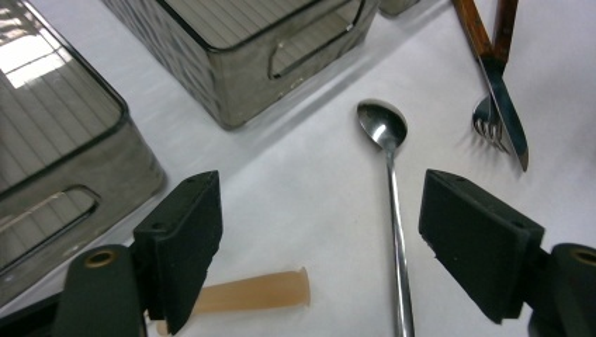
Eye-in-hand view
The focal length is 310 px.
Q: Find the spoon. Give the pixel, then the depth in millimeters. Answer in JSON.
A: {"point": [388, 183], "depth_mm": 209}
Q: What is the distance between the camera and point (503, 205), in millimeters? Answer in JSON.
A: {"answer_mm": 75}
